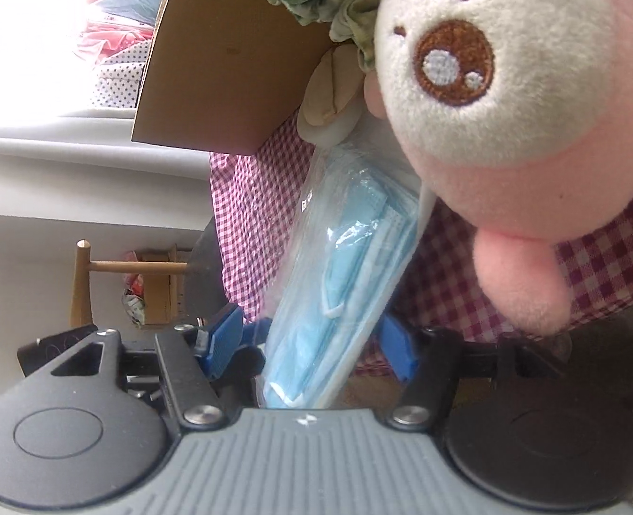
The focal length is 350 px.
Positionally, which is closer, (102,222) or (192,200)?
(102,222)

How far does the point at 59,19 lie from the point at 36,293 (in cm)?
179.6

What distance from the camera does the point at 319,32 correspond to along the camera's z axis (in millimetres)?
190

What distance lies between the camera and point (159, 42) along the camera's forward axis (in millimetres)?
179

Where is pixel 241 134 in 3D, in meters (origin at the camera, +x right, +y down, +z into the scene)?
(-0.069, -0.113, 0.308)

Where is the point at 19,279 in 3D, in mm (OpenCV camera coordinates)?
(-1378, 136, 1215)

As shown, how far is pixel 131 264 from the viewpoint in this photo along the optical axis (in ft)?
2.651

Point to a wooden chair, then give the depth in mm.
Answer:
[85, 270], 714 mm

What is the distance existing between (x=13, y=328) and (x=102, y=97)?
115.4 centimetres

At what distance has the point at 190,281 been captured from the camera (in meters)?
0.766

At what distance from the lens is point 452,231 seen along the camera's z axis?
0.147 meters

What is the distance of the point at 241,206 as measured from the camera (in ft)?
1.162

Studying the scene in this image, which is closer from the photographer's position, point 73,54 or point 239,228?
point 239,228

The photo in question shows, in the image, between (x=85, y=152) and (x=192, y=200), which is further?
(x=192, y=200)

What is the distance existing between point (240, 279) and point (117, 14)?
2098 mm

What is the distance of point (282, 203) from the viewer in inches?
11.21

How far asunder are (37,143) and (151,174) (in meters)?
0.466

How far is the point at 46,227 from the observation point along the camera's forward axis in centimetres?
102.2
